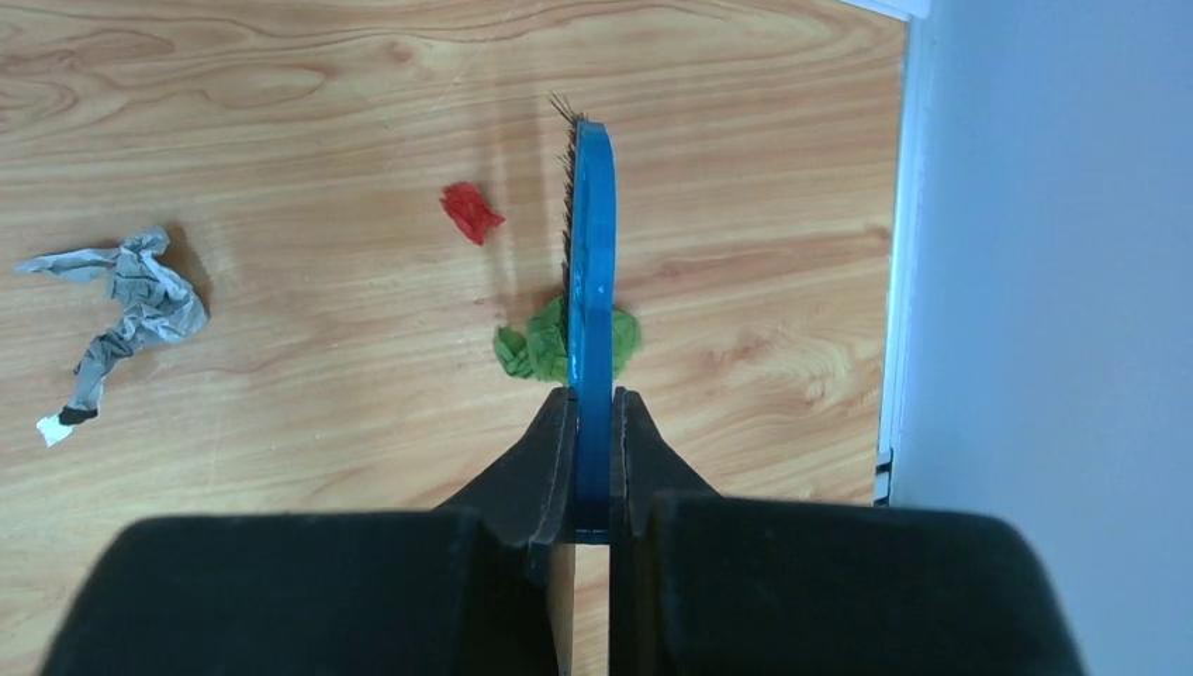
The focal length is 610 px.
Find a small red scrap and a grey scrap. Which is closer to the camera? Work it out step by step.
Small red scrap: at (466, 207), depth ≈ 26.8 cm
Grey scrap: at (163, 316), depth ≈ 23.0 cm
Comparison: 23.0 < 26.8
Closer to the camera: grey scrap
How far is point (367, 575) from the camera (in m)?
0.03
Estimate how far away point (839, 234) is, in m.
0.34
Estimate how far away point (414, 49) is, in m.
0.25
